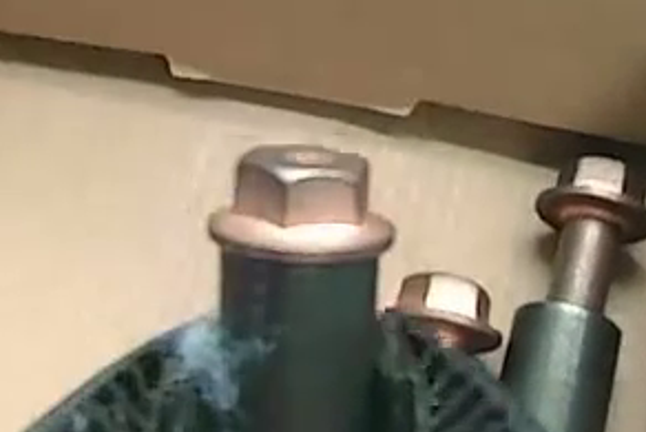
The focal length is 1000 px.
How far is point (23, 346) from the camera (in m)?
0.18
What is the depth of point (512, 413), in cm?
10.7
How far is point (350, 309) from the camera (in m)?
0.11
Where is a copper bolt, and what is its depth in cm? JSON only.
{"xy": [598, 213], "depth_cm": 16.9}
